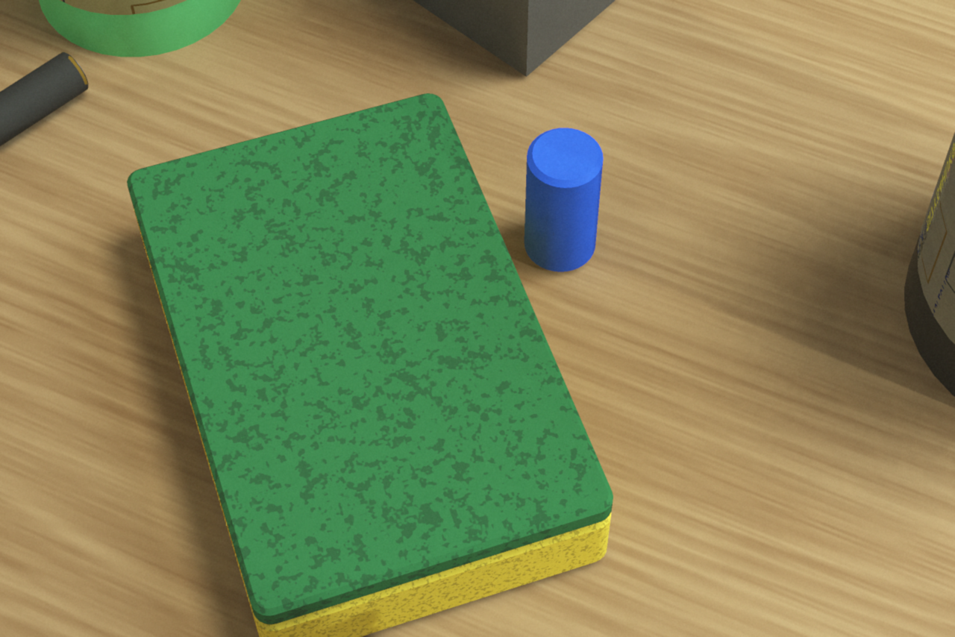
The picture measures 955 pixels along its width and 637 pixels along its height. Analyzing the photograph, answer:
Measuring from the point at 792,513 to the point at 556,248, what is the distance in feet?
0.253

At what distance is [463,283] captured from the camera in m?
0.366

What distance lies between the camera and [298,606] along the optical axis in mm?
327

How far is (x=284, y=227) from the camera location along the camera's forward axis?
37.4cm

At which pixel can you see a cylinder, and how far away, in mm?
(562, 198), 373 mm

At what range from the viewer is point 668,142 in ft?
1.370

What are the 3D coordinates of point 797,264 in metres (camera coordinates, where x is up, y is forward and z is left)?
(0.012, 0.398, -0.072)

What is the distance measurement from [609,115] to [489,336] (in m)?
0.087

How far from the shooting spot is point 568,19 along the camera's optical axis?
0.427 metres

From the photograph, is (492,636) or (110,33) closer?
(492,636)

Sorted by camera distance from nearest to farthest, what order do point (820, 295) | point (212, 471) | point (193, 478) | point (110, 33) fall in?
point (212, 471) → point (193, 478) → point (820, 295) → point (110, 33)

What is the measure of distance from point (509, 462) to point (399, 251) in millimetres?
55

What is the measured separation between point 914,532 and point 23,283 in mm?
200

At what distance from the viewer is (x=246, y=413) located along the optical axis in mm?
349

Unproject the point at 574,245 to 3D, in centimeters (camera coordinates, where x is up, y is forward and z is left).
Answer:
(1.6, 38.8, -2.1)

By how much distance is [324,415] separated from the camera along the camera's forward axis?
1.144 ft

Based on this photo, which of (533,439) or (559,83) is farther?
(559,83)

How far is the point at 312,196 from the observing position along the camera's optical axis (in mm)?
378
